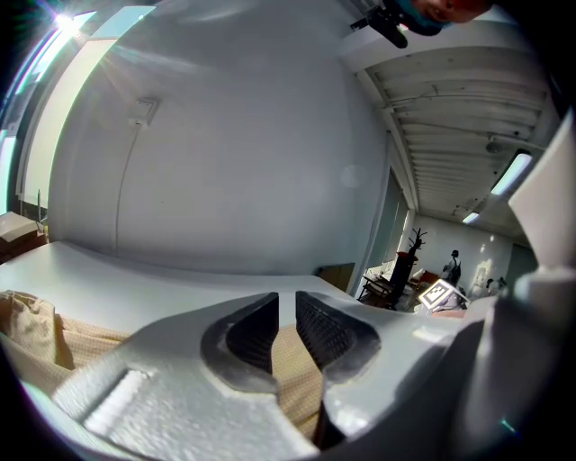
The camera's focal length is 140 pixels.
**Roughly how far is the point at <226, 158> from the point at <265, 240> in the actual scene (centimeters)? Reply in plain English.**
The real-world distance between the point at <226, 158> and the point at <265, 240> is approximately 39.7 centimeters.

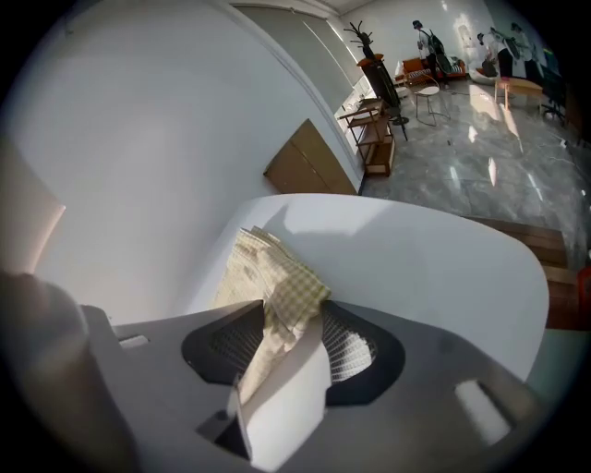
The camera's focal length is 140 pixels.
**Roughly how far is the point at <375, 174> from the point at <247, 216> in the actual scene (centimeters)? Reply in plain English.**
The real-world distance between the point at <375, 174> and the point at <247, 216> is approximately 156.8 centimeters.

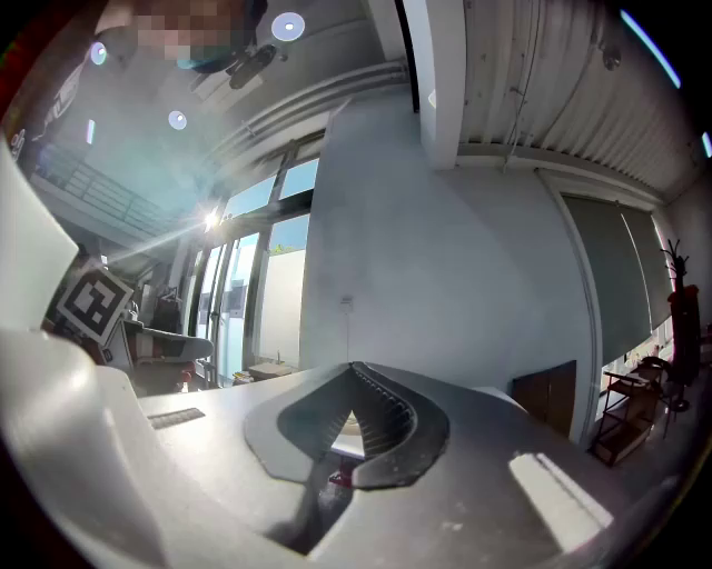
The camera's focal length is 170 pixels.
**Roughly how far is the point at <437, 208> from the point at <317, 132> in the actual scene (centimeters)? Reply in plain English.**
The real-world distance between the point at <437, 208> and the point at <317, 132> is approximately 302.1 centimeters.

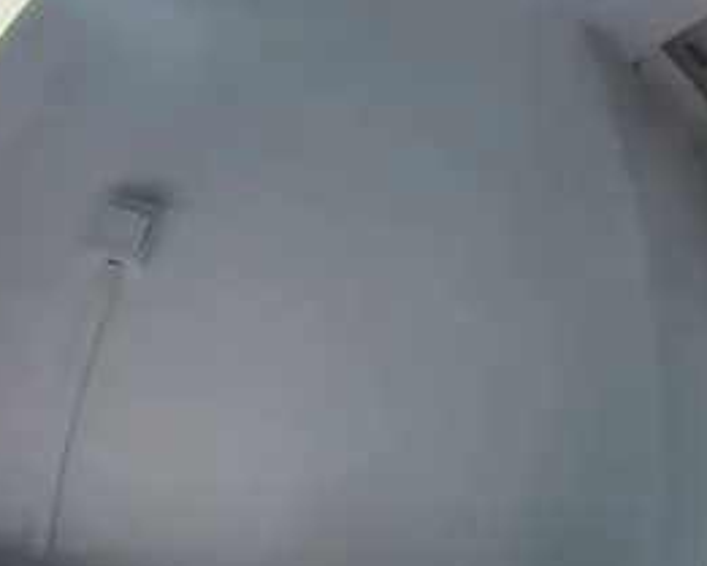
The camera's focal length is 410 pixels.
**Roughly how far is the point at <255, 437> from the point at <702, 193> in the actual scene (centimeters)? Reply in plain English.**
The real-world distance between the point at <255, 437> and the point at <702, 193> is approximately 170.5 centimeters.

